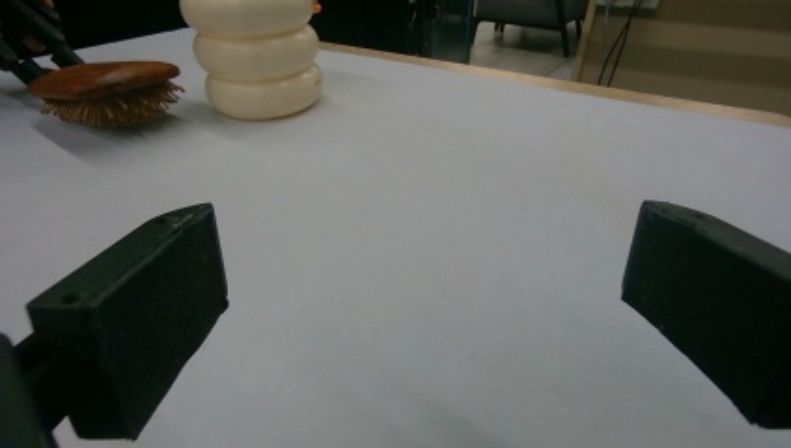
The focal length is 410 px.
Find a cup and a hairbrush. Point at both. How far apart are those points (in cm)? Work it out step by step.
Cup: at (260, 56), depth ≈ 31.4 cm
Hairbrush: at (103, 84), depth ≈ 29.1 cm
Difference in the image plane ≈ 11.0 cm
Depth difference = 31.4 - 29.1 = 2.3 cm
Total distance = sqrt(difference in the image plane^2 + depth difference^2) = sqrt(11.0^2 + 2.3^2) = 11.2 cm
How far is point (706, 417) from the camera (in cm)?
13.3
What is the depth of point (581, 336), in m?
0.160
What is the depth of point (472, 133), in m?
0.319
